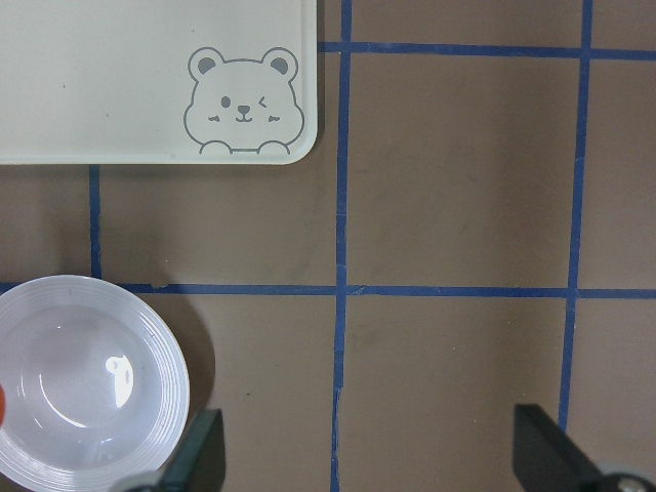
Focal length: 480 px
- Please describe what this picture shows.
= A brown surface marked with a grid of blue lines holds a white tray bearing a winking bear drawing and a round translucent dish, with dark gripper fingers visible at the lower edge.
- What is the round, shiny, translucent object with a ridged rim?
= A shallow plastic dish
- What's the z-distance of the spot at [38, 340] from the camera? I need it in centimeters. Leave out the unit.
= 46.8
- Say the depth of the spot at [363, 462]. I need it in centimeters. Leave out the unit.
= 50.6
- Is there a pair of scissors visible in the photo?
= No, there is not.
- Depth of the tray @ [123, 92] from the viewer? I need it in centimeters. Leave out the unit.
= 45.8
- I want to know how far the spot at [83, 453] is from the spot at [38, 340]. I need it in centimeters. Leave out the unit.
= 12.2
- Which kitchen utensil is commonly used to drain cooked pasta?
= A colander
